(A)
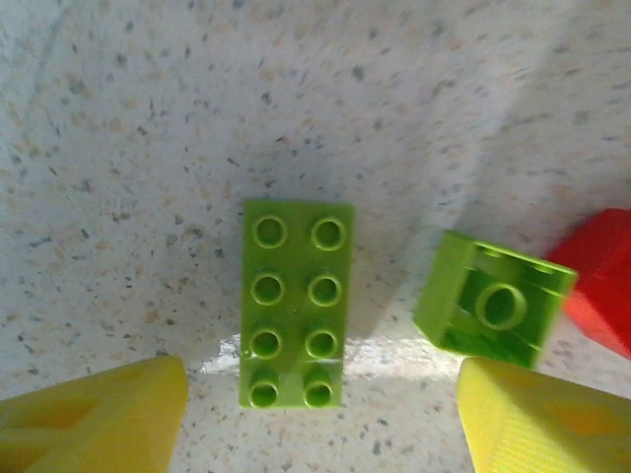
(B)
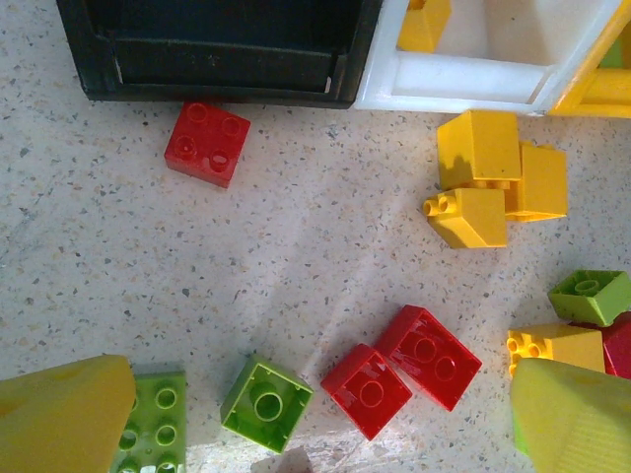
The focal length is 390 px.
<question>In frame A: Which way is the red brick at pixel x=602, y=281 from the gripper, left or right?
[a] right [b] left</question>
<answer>a</answer>
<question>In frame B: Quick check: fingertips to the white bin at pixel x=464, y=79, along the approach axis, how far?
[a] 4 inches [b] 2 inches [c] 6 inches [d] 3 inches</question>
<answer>c</answer>
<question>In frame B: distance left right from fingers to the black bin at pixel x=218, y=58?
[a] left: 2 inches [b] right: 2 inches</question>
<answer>a</answer>
